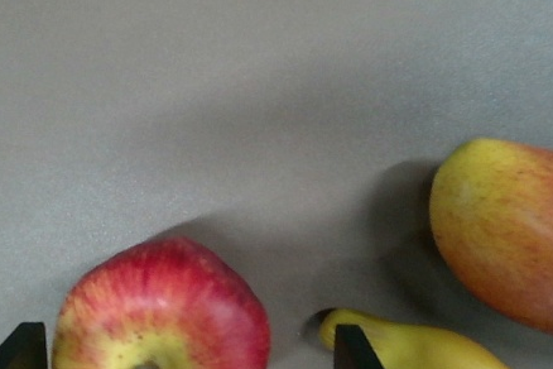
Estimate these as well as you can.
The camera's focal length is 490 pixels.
Which way should you move, and how far in each direction, so you point directly at the apple at 162,344 in mm?
Answer: left: 7 millimeters, then up: 13 millimeters
Which way should you move, and how far in each direction, so you point directly at the banana?
A) right: 90 millimeters, then down: 9 millimeters B) left: 90 millimeters, then down: 9 millimeters
Answer: A
Report the distance the banana lies ahead of the fingertips along the gripper's heading. Report lengths in mm.
Answer: 12 millimeters
